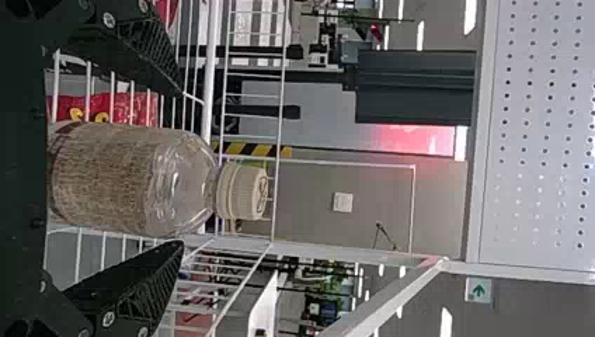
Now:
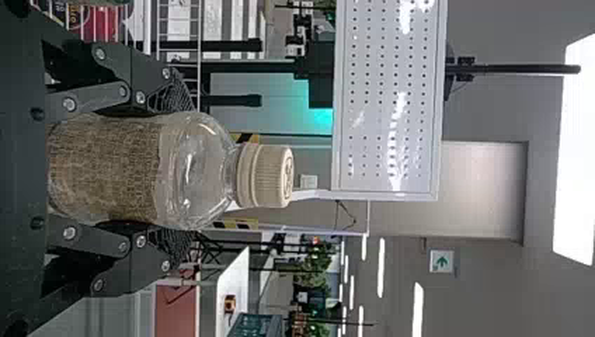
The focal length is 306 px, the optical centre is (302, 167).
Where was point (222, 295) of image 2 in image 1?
[252, 329]
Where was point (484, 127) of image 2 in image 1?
hidden
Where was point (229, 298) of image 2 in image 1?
[259, 333]
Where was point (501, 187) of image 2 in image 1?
hidden
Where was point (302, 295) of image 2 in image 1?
[314, 307]
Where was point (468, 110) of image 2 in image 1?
hidden
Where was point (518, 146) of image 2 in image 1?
hidden
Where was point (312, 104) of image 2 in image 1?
[358, 118]
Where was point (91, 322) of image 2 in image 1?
out of view
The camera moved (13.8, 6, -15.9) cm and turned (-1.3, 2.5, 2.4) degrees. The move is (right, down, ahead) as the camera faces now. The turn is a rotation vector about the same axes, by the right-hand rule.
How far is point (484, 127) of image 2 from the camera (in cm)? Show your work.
Same point in image 1: hidden, so can't triangulate
Depth ~ 258.7 cm
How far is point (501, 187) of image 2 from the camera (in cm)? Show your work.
Same point in image 1: hidden, so can't triangulate
Depth ~ 210.4 cm
